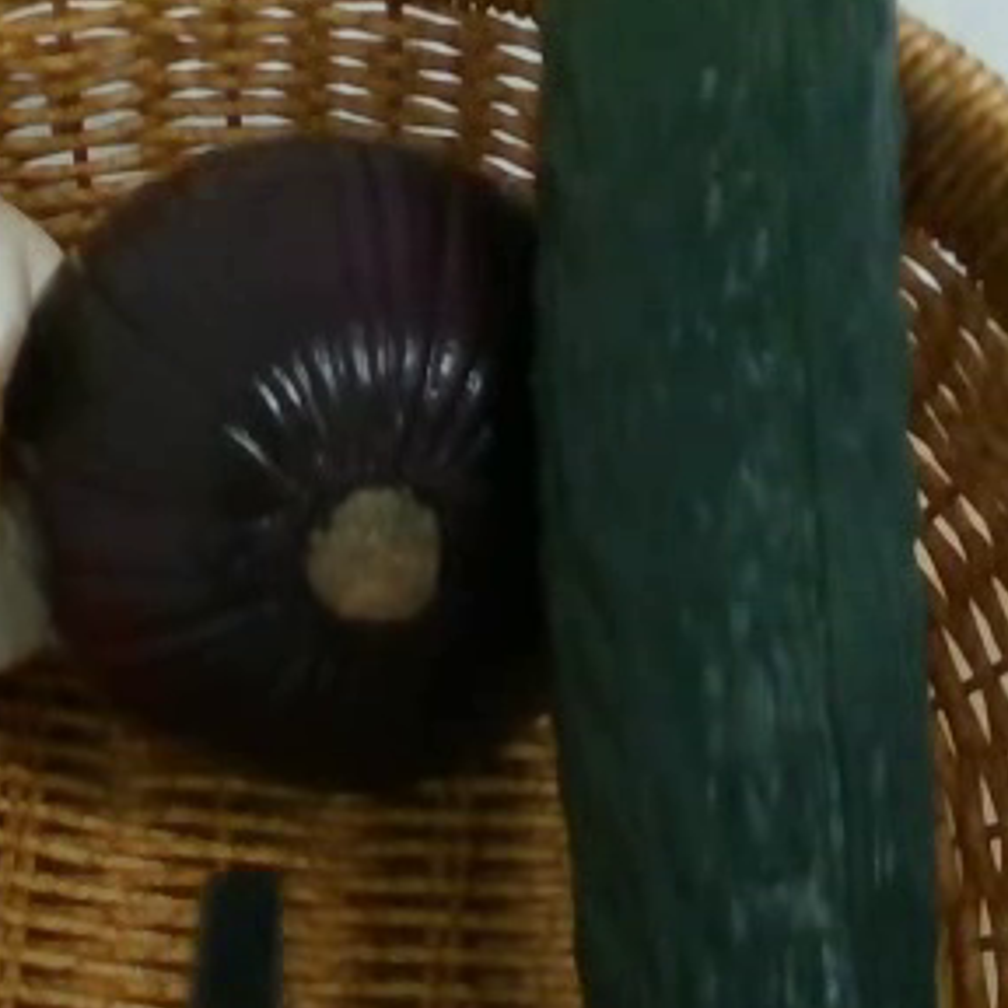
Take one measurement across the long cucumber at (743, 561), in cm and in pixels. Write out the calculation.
Actual span ≈ 3.7 cm
Opposite edges: (548, 571), (915, 553)
Span in pixels = √((915 − 548)² + (571 − 553)²) = 367 px
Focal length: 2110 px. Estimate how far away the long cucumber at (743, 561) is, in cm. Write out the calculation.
Distance = focal length × actual span ÷ span in pixels = 2110 × 3.7 ÷ 367 = 21.3 cm
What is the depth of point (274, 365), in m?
0.24
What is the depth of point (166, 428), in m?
0.24
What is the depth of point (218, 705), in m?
0.25
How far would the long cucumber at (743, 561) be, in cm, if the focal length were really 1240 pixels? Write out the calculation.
Distance = focal length × actual span ÷ span in pixels = 1240 × 3.7 ÷ 367 = 12.5 cm
